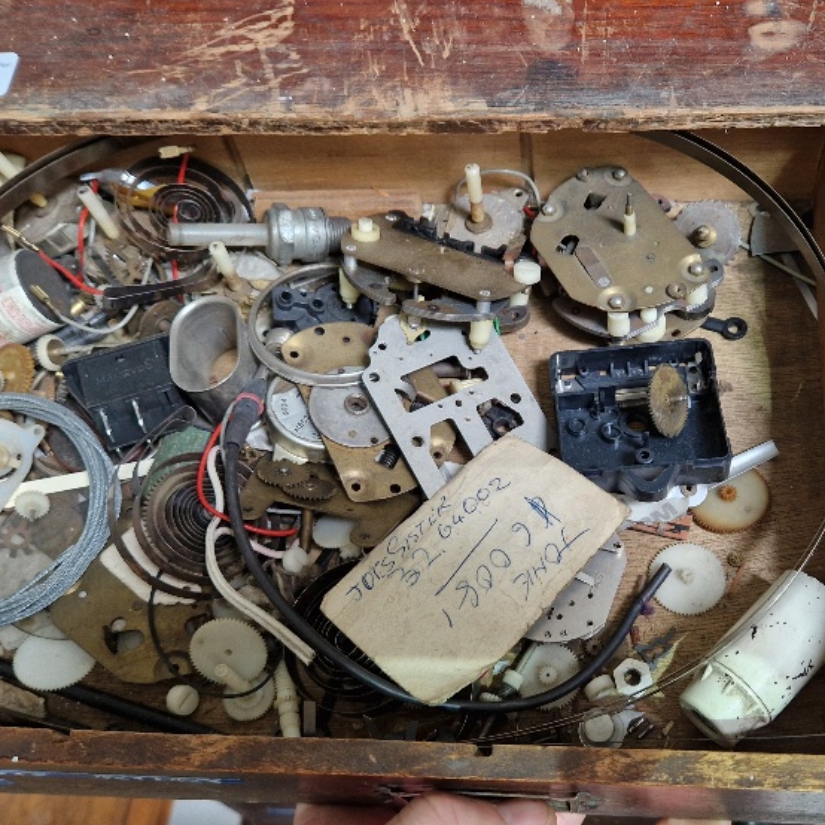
The black wire near (368, 673) — depth? Tell me briefly.

Its depth is about 14.6 inches.

How far does the camera sit from the handwritten paper note near (472, 569)? Tell me briefly.

15.2 inches from the camera.

Depth of the coiled wire cable near (51, 574) from the viewer? Tell me briefly.

The coiled wire cable near (51, 574) sits about 15.6 inches away.

Please report the distance between the lens and the point at (603, 267). Tell me briefly.

The point at (603, 267) sits about 16.7 inches away.

